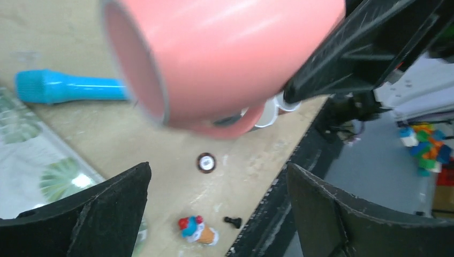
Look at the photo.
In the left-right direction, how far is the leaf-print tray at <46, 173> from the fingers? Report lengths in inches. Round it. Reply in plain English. The left-right offset of the leaf-print tray at <46, 173> with respect to the end effector is 10 inches to the left.
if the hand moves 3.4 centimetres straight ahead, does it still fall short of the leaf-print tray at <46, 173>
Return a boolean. true
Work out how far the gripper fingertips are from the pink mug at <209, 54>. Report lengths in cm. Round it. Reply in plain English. Distance from the claw tips to the pink mug at <209, 54> is estimated at 8 centimetres.
